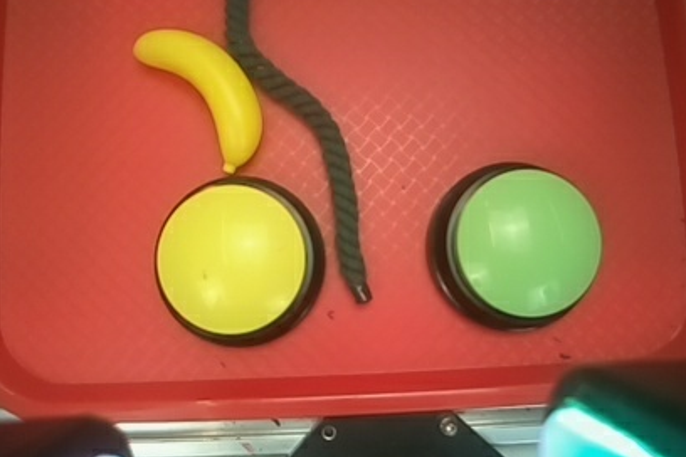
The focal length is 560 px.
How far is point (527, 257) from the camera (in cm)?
27.4
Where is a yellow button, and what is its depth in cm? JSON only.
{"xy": [239, 259], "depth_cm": 26.4}
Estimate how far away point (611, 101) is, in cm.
31.7
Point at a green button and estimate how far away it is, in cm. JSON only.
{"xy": [525, 244], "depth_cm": 27.4}
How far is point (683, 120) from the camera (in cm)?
31.3
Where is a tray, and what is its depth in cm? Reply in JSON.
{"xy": [21, 330], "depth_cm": 29.9}
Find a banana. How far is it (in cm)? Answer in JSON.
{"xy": [211, 88], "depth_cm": 29.4}
